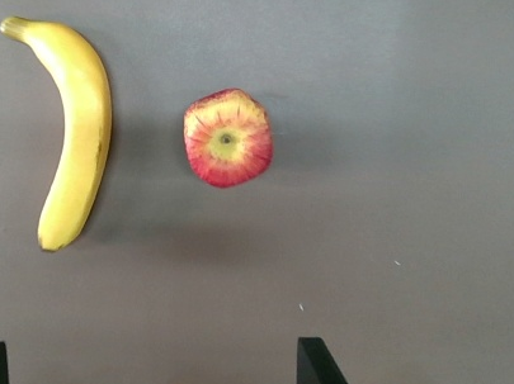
[request] After mirroring the image left-to-right, would the apple located at column 226, row 127 sit to the right or left of the banana located at column 76, row 70?
[reply] Left.
[request] Moving a pointer rightward across the image, is the apple located at column 226, row 127 reached after the banana located at column 76, row 70?
[reply] Yes.
